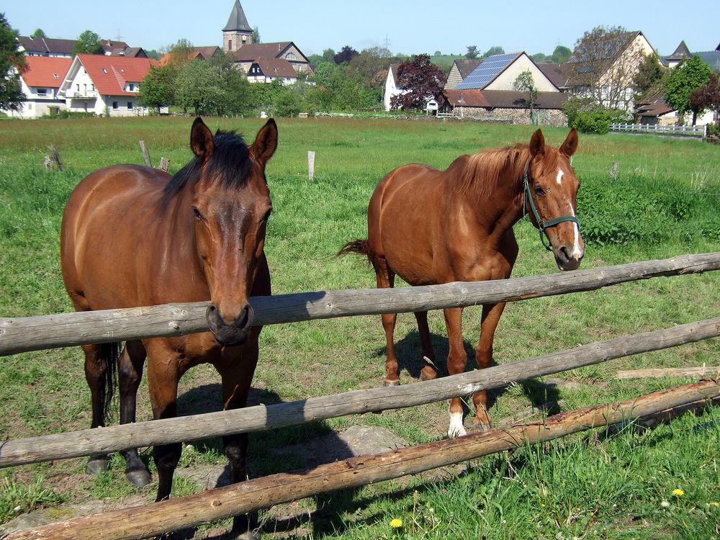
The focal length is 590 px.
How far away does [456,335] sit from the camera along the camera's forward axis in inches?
196

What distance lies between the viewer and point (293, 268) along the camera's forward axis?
921 centimetres

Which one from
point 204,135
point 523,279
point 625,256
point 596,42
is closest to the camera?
point 204,135

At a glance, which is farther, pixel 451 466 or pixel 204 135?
pixel 451 466

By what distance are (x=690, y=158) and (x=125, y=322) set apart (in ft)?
95.0

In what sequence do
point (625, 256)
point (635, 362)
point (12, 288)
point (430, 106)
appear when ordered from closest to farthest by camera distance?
point (635, 362) → point (12, 288) → point (625, 256) → point (430, 106)

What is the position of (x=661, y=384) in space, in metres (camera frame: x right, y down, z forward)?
(2.82, 1.07, 5.55)

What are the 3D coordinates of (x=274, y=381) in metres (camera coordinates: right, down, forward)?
(-0.84, 1.10, 5.85)

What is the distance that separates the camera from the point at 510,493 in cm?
329

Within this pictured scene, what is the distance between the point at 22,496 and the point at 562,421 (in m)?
3.41

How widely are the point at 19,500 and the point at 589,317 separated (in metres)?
6.41

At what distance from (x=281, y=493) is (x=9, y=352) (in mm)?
1410

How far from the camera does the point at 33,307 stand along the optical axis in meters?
7.35

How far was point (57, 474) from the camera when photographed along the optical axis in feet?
13.9

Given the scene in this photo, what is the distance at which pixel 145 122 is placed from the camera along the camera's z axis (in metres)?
45.8

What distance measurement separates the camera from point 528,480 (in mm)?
3361

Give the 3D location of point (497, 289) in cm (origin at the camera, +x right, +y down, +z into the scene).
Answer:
(85, 12, 369)

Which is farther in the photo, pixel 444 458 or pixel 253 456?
pixel 253 456

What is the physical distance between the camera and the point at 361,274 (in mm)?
9023

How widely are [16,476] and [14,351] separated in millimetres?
2223

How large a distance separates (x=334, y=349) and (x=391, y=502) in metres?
3.28

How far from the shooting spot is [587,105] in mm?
57438

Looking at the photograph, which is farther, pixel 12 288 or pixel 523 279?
pixel 12 288
